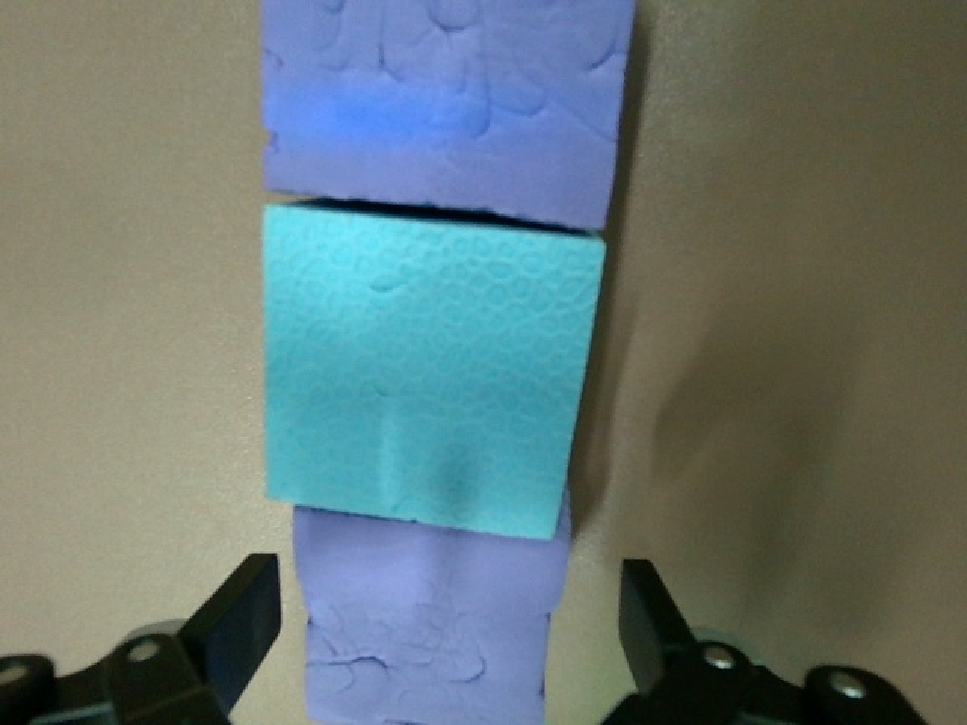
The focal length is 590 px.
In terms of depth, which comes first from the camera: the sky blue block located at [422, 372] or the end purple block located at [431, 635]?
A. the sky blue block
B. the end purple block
A
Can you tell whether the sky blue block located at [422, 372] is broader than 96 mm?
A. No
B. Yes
A
